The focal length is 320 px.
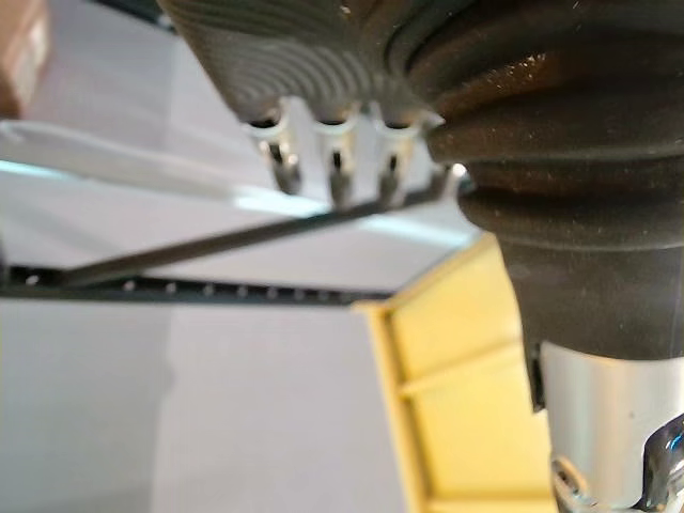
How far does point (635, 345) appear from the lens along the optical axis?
0.068 meters

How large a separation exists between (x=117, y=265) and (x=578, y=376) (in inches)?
21.05

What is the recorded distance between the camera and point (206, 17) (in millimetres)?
70

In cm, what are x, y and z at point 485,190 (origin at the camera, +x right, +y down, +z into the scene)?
(2.8, -1.6, 6.9)

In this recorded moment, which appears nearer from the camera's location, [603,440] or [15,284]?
[603,440]

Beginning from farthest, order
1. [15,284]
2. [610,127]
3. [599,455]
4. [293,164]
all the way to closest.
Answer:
[15,284], [293,164], [599,455], [610,127]

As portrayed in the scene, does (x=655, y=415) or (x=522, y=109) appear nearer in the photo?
(x=522, y=109)

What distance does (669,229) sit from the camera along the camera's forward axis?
4.8 cm

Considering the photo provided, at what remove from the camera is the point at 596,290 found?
0.066 m

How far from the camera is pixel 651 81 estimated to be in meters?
0.044

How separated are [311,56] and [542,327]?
85mm

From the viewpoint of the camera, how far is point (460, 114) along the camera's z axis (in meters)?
0.064

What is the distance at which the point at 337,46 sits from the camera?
0.069m

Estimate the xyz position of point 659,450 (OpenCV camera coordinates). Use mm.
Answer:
(83, 49, 86)

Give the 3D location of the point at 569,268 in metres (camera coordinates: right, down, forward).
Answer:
(0.045, 0.000, 0.067)

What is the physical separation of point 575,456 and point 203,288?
56.8 cm

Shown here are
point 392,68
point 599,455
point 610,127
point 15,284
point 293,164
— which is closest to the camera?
point 610,127

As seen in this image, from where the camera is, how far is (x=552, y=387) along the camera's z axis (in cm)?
8.8

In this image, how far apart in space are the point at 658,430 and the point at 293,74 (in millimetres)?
130

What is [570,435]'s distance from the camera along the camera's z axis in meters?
0.093

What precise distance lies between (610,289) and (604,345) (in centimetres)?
1.5

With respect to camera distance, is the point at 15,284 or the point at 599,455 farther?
the point at 15,284

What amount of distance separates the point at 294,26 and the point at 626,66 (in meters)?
0.059
